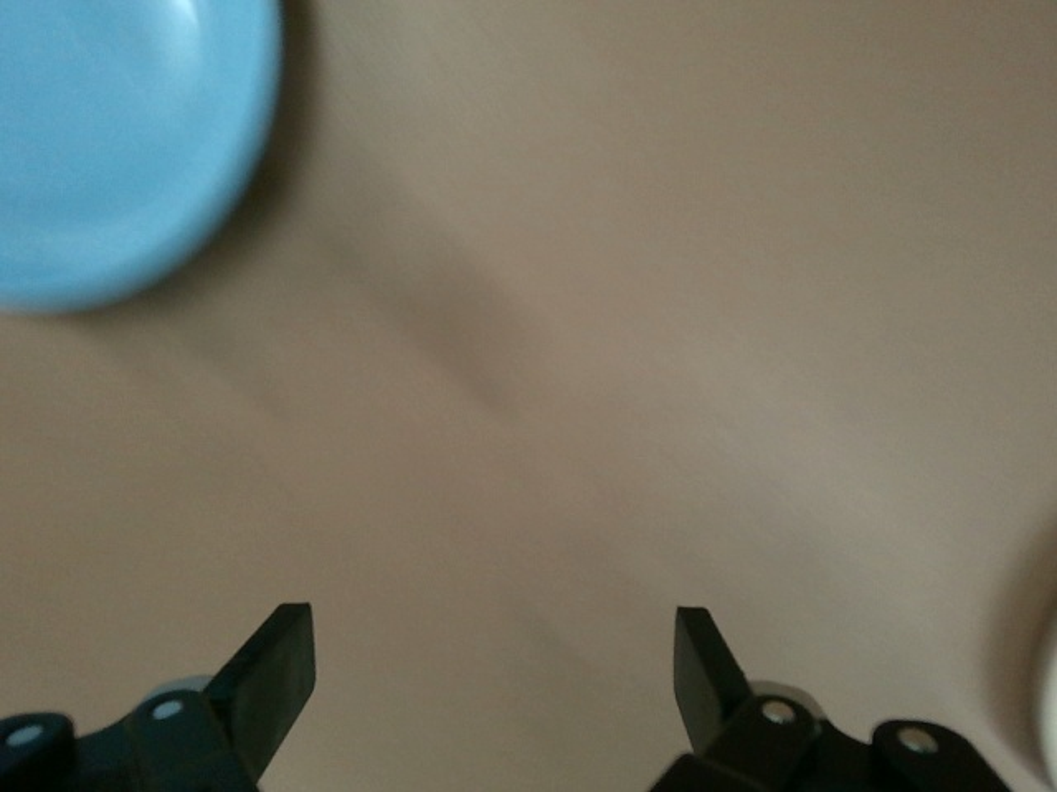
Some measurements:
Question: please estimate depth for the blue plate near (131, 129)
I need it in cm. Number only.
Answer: 23.0

